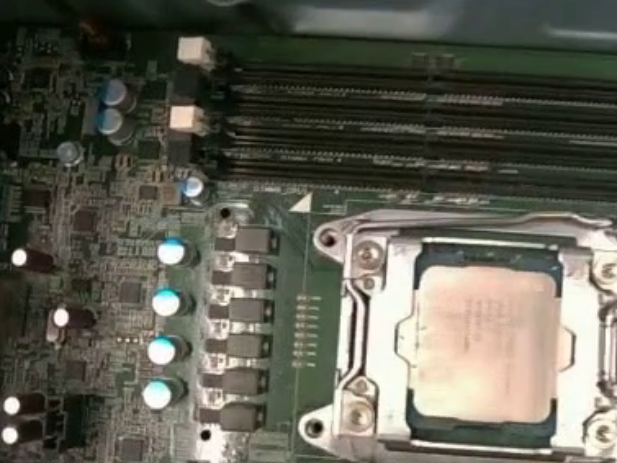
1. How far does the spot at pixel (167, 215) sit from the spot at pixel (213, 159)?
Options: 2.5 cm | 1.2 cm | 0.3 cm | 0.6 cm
2.5 cm
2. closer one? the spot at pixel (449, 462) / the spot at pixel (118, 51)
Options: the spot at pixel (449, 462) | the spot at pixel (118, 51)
the spot at pixel (449, 462)
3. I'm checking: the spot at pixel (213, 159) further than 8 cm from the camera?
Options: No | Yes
Yes
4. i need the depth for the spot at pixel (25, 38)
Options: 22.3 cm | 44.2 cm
22.3 cm
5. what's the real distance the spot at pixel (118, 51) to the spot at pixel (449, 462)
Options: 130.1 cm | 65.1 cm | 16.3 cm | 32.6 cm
16.3 cm
